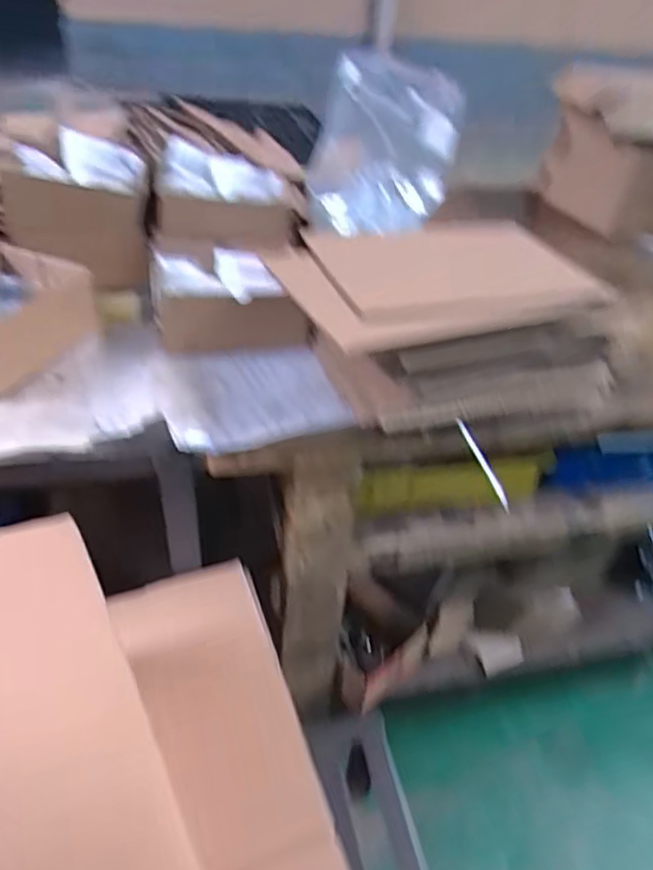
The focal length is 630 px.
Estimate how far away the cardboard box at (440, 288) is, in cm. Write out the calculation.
Opposite edges: (295, 303), (604, 283)
True size ~ 36.4 cm
Apparent size = sqrt((604 - 295)**2 + (303 - 283)**2) = 310 px
Depth = focal length * true size / apparent size = 630 * 36.4 / 310 = 74.0 cm
